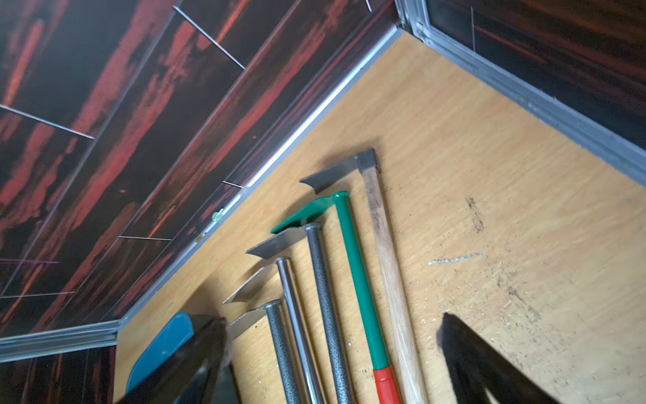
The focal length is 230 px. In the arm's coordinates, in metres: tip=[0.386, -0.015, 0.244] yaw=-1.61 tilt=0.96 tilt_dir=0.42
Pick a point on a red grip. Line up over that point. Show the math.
Red grip: pixel (384, 377)
Spot straight below the gripper: (429, 305)
Error right in the picture ≈ -0.057 m
Error up in the picture ≈ -0.074 m
Picture right, in the arm's axes = (cos(yaw), sin(yaw)) = (cos(-1.61), sin(-1.61)) = (-0.039, -0.999)
Picture up, in the arm's axes = (-sin(yaw), cos(yaw)) = (0.999, -0.039)
Move = error right × picture right + error up × picture up = -0.057 × (-0.039, -0.999) + (-0.074) × (0.999, -0.039) = (-0.072, 0.060) m
Target = tip + move = (0.386, -0.015) + (-0.072, 0.060) = (0.314, 0.045) m
Length of the move = √((-0.072)² + 0.060²) = 0.094 m
Already lined up (within 0.02 m)? 0.094 ≥ 0.02, so no
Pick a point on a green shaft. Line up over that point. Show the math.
Green shaft: pixel (357, 267)
Spot straight below the gripper: (429, 305)
Error right in the picture ≈ -0.085 m
Error up in the picture ≈ 0.045 m
Picture right, in the arm's axes = (cos(yaw), sin(yaw)) = (cos(-1.61), sin(-1.61)) = (-0.039, -0.999)
Picture up, in the arm's axes = (-sin(yaw), cos(yaw)) = (0.999, -0.039)
Move = error right × picture right + error up × picture up = -0.085 × (-0.039, -0.999) + 0.045 × (0.999, -0.039) = (0.048, 0.083) m
Target = tip + move = (0.386, -0.015) + (0.048, 0.083) = (0.434, 0.068) m
Length of the move = √(0.048² + 0.083²) = 0.096 m
Already lined up (within 0.02 m)? 0.096 ≥ 0.02, so no
